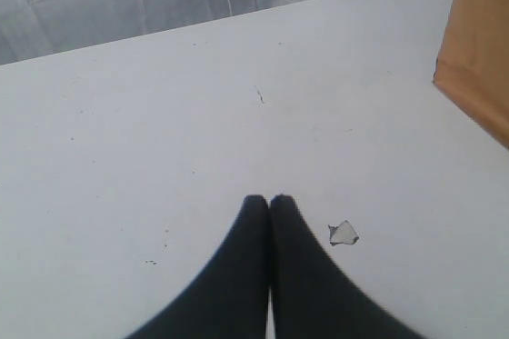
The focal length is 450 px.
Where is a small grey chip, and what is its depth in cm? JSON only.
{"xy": [343, 234], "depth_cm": 32.6}
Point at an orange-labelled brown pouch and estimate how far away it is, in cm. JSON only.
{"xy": [494, 70], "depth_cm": 36.4}
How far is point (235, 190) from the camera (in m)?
0.380
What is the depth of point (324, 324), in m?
0.064
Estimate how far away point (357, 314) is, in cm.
6.7
